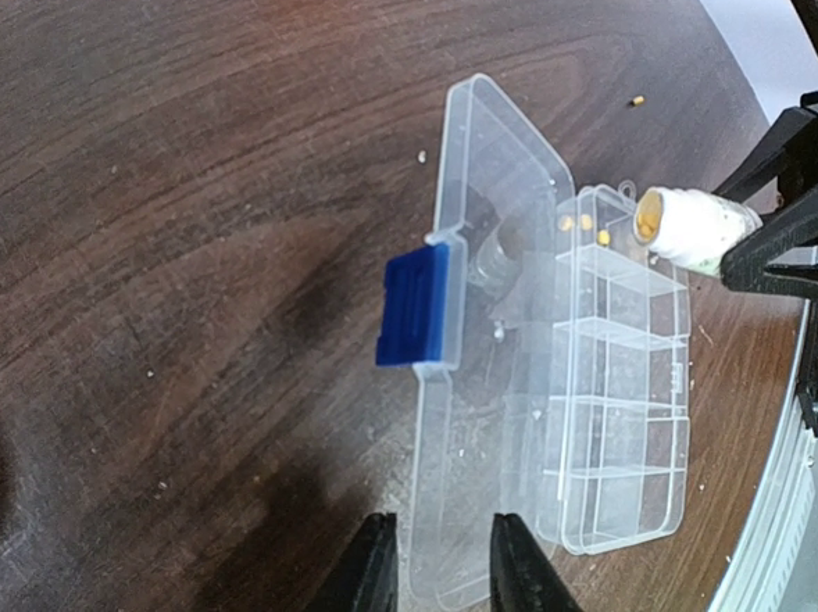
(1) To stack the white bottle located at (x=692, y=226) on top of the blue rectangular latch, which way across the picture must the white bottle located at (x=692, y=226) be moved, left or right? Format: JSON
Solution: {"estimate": "left"}
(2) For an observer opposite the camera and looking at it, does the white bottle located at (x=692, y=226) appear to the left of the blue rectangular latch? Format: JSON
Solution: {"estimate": "yes"}
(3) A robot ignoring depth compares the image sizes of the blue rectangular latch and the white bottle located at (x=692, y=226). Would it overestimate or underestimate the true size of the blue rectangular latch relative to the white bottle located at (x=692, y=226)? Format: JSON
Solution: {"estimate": "overestimate"}
